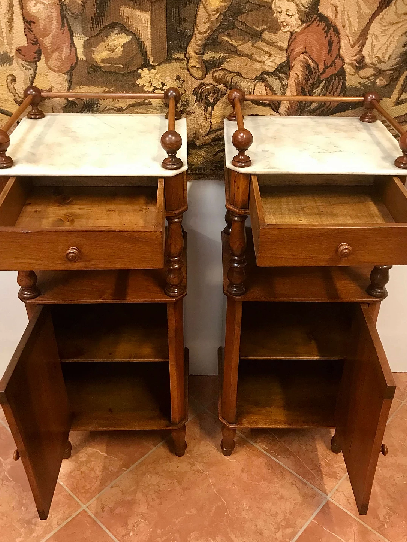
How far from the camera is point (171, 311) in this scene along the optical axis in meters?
1.25

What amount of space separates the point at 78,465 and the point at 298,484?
0.68 meters

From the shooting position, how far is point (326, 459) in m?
1.57

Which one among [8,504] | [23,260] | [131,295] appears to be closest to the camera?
[23,260]

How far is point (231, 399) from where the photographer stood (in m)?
1.41

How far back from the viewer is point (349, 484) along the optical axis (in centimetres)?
150

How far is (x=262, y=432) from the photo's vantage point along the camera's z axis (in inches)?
65.2

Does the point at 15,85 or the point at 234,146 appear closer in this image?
the point at 234,146

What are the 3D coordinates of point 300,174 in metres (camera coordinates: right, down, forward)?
(0.22, -0.22, 1.11)

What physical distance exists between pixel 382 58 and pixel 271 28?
0.29m

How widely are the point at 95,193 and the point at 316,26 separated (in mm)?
688

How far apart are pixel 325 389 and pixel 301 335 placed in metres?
0.23

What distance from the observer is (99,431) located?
5.36 ft

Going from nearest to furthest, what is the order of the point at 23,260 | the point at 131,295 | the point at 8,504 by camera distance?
the point at 23,260 < the point at 131,295 < the point at 8,504

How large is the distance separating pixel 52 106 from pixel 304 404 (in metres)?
1.10

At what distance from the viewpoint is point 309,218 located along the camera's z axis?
1.17 metres

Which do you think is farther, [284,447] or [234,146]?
[284,447]

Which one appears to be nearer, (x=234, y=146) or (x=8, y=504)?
(x=234, y=146)

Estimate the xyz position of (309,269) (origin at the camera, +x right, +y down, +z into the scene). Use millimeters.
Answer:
(285, -4, 1336)

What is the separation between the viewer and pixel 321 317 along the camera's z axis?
1.48 meters

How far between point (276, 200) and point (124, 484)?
3.13 feet

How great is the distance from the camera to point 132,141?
119 centimetres

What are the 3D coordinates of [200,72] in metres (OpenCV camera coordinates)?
(-0.01, -0.51, 1.28)
